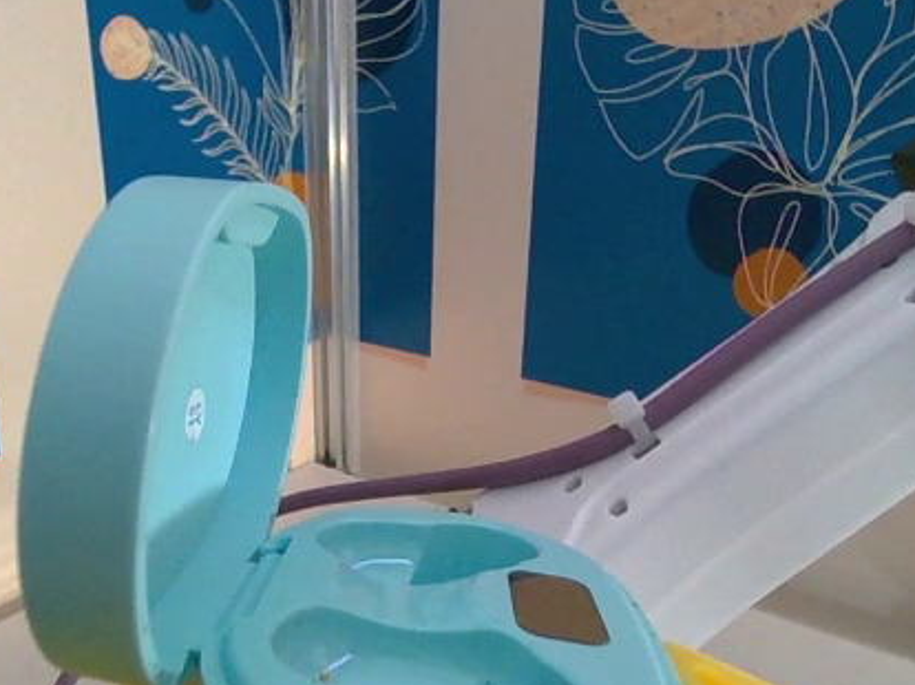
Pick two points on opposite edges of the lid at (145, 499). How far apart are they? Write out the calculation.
Physical size ≈ 3.9 cm
Opposite edges: (109, 680), (209, 182)
Size in pixels = √((209 − 109)² + (680 − 182)²) = 508 px
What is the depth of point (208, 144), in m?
0.807
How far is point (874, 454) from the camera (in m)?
0.218
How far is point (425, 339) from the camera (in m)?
0.945
